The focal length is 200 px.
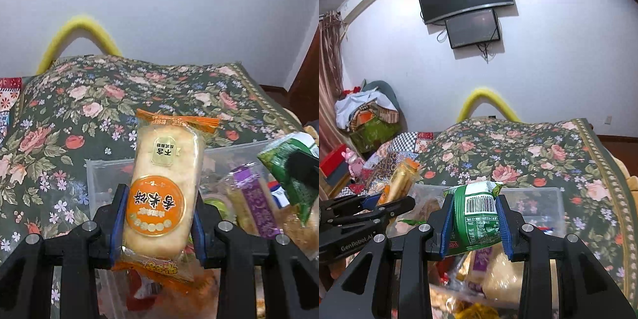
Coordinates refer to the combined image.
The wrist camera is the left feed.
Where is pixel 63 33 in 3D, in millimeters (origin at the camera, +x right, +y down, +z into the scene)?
(-581, -742, 882)

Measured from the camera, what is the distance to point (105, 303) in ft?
0.463

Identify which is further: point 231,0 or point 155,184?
point 231,0

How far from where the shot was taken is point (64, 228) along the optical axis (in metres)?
0.194

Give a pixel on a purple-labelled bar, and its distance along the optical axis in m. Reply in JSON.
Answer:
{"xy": [256, 204], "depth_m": 0.178}

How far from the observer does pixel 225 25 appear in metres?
1.128

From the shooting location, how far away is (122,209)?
93 mm

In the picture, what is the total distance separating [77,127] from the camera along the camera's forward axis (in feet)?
0.890

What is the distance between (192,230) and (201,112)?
31.4 centimetres

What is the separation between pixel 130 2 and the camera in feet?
2.852

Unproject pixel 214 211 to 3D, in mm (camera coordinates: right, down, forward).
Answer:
(27, 26, 91)

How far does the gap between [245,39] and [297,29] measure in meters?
0.705

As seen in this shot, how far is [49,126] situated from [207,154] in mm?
241

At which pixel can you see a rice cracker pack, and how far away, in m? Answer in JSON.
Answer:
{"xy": [164, 189], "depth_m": 0.091}

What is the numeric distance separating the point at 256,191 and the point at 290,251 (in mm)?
136

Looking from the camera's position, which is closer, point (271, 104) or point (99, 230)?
point (99, 230)

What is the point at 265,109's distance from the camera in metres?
0.415

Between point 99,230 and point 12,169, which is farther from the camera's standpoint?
point 12,169

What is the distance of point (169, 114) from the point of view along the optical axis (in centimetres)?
31.8
